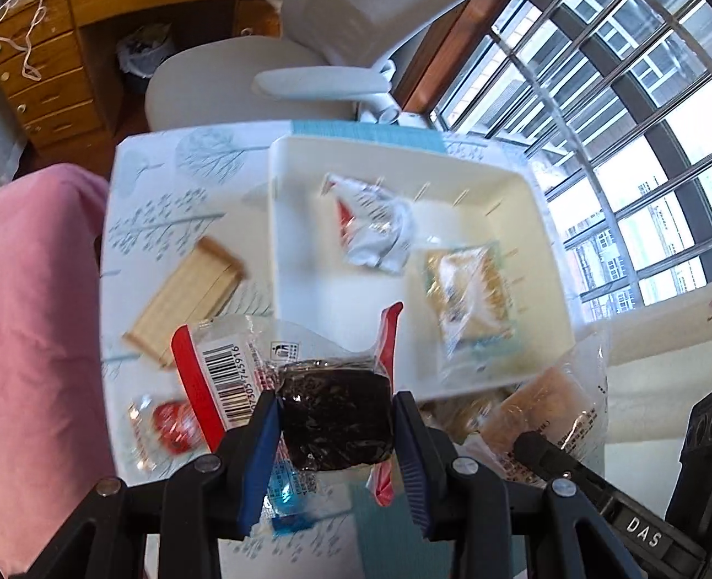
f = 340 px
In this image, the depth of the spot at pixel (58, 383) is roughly 35.0 cm.
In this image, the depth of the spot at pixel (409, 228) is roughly 35.3 cm.
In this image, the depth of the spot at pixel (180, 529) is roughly 4.7 cm.
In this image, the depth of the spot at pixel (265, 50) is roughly 71.1 cm.
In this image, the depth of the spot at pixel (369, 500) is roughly 29.3 cm.
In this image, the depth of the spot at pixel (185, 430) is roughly 23.9 cm.
